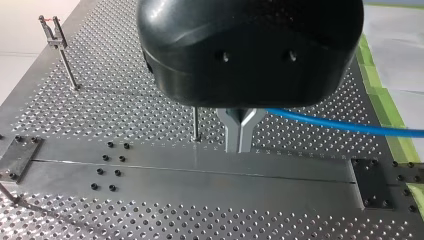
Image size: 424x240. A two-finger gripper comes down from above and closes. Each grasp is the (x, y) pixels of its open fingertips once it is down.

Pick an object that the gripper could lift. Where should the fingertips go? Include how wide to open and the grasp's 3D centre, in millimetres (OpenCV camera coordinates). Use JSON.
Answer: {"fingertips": [[39, 25], [67, 38]], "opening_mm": 79, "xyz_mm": [-306, -185, 577]}

